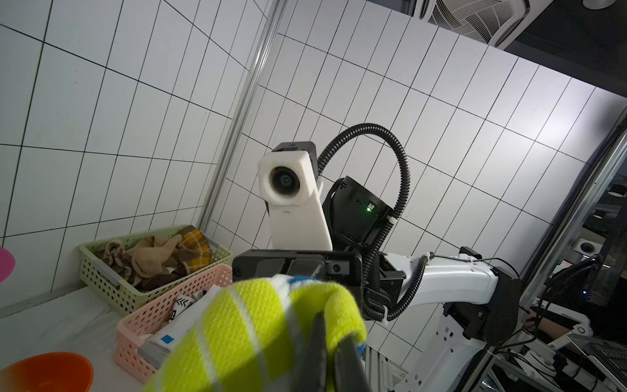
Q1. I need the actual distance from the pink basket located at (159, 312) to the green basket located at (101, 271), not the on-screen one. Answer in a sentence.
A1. The 3D distance between the pink basket located at (159, 312) and the green basket located at (101, 271) comes to 14.8cm.

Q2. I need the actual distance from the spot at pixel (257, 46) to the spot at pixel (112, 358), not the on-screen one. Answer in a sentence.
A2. The 3D distance between the spot at pixel (257, 46) and the spot at pixel (112, 358) comes to 82.9cm.

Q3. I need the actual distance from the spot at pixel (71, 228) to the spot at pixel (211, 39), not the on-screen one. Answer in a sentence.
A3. The 3D distance between the spot at pixel (71, 228) and the spot at pixel (211, 39) comes to 52.7cm.

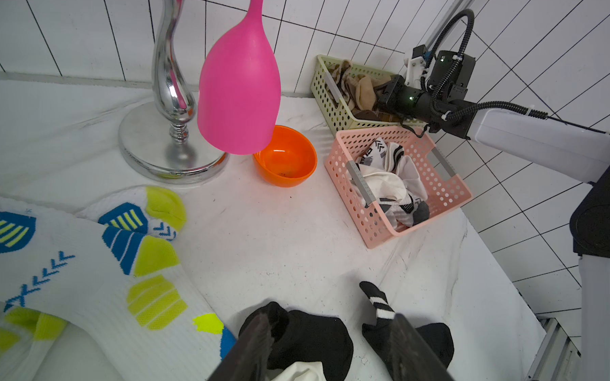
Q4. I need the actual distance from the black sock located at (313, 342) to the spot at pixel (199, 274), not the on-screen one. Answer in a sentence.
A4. The 3D distance between the black sock located at (313, 342) and the spot at pixel (199, 274) comes to 16.7cm.

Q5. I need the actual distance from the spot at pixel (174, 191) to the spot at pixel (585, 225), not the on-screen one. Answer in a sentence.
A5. The 3D distance between the spot at pixel (174, 191) and the spot at pixel (585, 225) comes to 53.6cm.

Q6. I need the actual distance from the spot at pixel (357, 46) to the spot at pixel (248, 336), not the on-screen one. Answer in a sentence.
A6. The 3D distance between the spot at pixel (357, 46) and the spot at pixel (248, 336) comes to 65.2cm.

